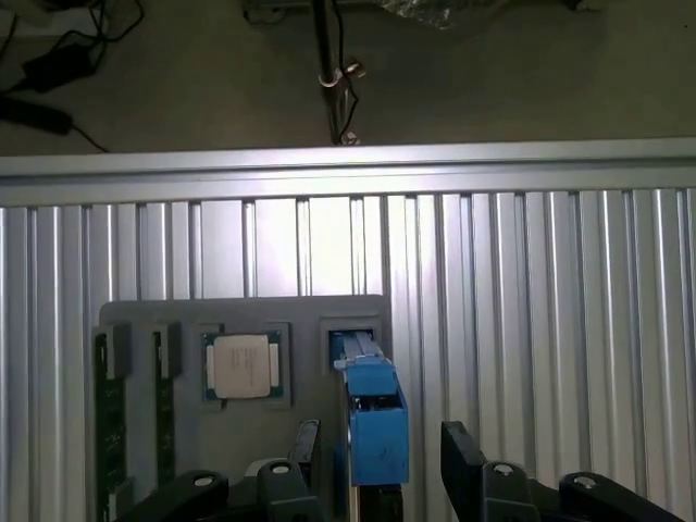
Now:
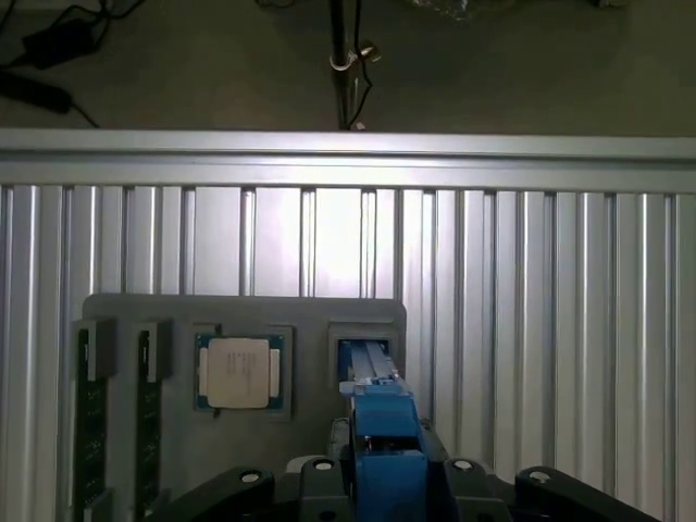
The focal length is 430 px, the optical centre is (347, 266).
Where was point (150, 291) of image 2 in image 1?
[164, 298]
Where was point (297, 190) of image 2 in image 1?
[292, 201]
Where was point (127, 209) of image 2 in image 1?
[140, 224]
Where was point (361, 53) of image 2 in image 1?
[347, 70]
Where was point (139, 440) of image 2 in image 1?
[158, 430]
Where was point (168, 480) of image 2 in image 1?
[181, 467]
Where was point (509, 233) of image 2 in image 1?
[484, 231]
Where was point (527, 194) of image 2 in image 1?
[499, 195]
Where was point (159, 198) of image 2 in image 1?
[168, 213]
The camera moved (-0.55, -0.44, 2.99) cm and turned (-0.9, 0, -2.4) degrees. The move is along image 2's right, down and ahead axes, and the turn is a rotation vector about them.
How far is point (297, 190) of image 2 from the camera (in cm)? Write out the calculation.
Same point in image 1: (292, 201)
Lens distortion: small
Without the rotation = (292, 201) rotated by (0.9, 0, 2.4) degrees = (295, 192)
Disparity in x = 295 - 297 = -2 px, too small to triangulate
Depth ≈ 28.0 cm
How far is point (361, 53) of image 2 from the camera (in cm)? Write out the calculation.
Same point in image 1: (347, 70)
Lens distortion: small
Without the rotation = (347, 70) rotated by (0.9, 0, 2.4) degrees = (355, 62)
Disparity in y = 62 - 53 = 9 px, too small to triangulate
Depth ≈ 46.4 cm
